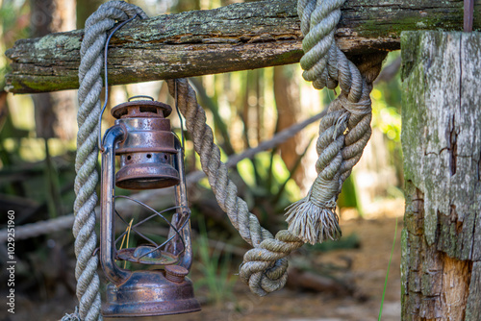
- How much jaw opening does the rusty lantern at (144,173) require? [millimeters] A rough figure will do. Just the number.
= 95
- How long is the lantern top cap at (141,109) physically? [millimeters] A rough figure will do. Just the number.
= 69
- Looking at this photo, what's the depth of the lantern top cap at (141,109)? [millimeters] A rough figure will do. Just the number.
= 816
- The rusty lantern at (144,173): how long? [millimeters] A rough figure will do. Just the number.
= 238
